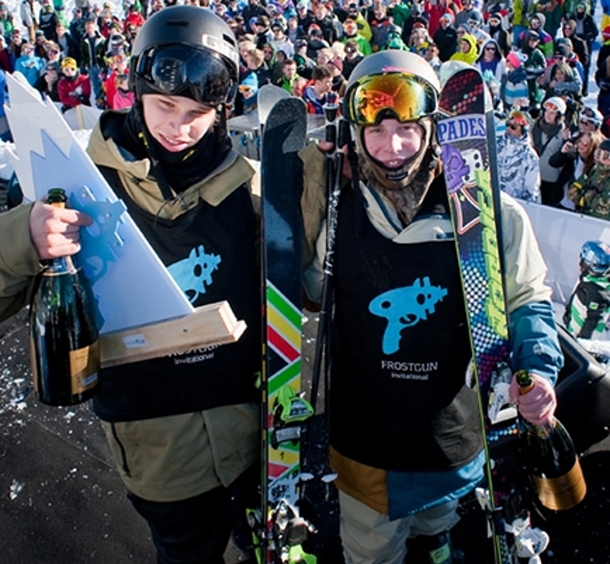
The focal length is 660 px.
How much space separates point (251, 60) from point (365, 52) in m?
3.41

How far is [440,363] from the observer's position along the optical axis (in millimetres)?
2453

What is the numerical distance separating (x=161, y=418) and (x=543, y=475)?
1.49 m

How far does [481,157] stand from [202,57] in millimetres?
1095

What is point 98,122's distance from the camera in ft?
7.97

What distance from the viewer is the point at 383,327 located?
240 cm

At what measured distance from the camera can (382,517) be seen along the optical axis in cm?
268

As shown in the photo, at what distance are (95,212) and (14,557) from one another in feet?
7.61

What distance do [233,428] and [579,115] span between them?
6440 millimetres

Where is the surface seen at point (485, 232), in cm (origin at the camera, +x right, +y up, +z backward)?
(65, 18, -236)

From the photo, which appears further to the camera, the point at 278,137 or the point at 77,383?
the point at 278,137

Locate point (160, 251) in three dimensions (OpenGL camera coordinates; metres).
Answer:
(-0.50, 0.11, -2.30)

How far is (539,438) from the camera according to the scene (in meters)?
2.58

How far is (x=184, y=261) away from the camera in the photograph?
2.30m

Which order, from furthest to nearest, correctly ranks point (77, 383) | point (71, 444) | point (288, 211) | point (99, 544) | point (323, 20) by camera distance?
1. point (323, 20)
2. point (71, 444)
3. point (99, 544)
4. point (288, 211)
5. point (77, 383)

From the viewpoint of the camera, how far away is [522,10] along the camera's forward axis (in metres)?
15.8

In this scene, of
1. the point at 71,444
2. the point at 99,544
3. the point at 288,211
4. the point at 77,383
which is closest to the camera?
the point at 77,383

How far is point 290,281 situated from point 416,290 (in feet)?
1.57

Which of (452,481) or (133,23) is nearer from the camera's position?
(452,481)

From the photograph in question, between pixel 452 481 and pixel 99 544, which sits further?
pixel 99 544

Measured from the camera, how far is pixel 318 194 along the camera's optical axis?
248cm

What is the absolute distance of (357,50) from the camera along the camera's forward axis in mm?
11781

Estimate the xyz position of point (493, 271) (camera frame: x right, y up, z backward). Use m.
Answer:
(0.68, 0.04, -2.36)
